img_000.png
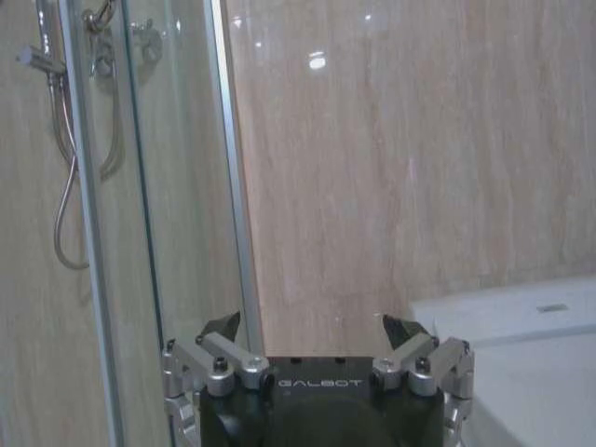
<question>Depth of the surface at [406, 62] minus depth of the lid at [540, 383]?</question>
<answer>312 millimetres</answer>
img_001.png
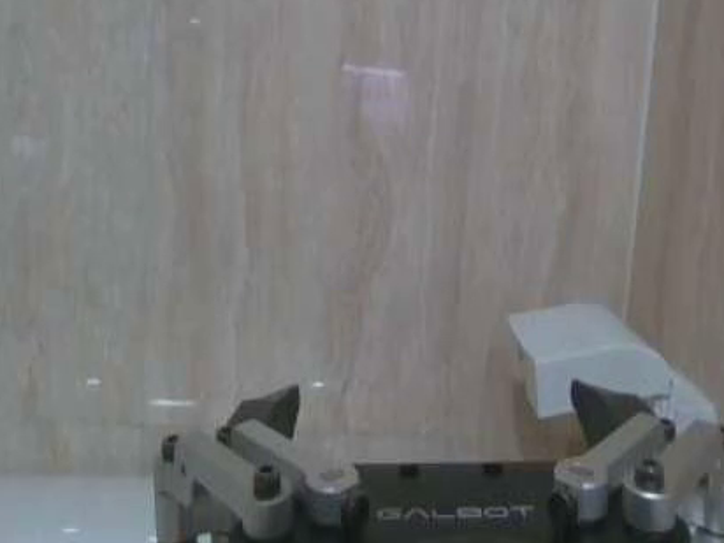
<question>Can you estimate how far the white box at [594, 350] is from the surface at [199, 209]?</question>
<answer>294 millimetres</answer>
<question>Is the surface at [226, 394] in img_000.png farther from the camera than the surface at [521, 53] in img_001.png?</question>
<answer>No</answer>
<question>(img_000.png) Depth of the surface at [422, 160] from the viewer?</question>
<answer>642 millimetres</answer>
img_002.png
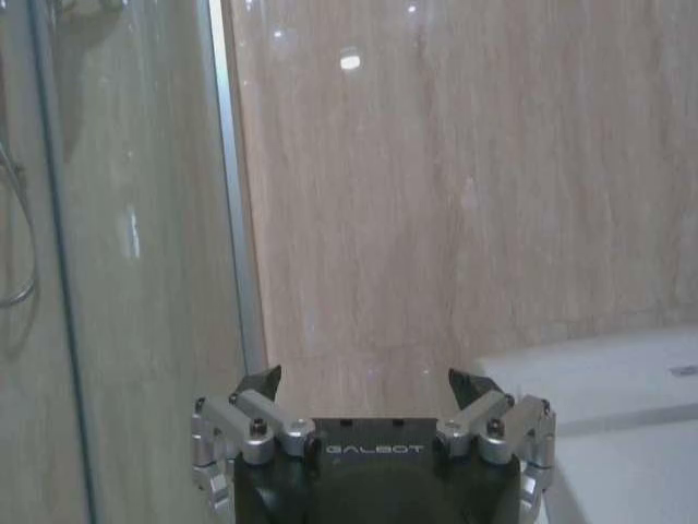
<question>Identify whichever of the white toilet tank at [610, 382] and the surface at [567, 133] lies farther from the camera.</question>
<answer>The surface at [567, 133]</answer>
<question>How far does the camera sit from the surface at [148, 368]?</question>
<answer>572 millimetres</answer>
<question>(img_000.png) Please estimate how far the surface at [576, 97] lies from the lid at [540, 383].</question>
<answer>499 millimetres</answer>
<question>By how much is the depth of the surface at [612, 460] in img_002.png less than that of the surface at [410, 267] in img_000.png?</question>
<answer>343 millimetres</answer>
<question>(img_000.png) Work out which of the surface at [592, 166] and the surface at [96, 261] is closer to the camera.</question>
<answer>The surface at [96, 261]</answer>
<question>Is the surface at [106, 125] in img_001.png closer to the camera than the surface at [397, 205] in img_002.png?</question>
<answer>Yes</answer>
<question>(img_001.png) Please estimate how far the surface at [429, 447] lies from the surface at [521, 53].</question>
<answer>248 millimetres</answer>
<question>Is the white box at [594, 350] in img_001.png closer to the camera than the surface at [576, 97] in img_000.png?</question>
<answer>Yes</answer>
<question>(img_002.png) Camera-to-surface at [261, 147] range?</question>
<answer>584 millimetres</answer>
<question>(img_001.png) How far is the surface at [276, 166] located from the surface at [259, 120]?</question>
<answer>29 millimetres</answer>
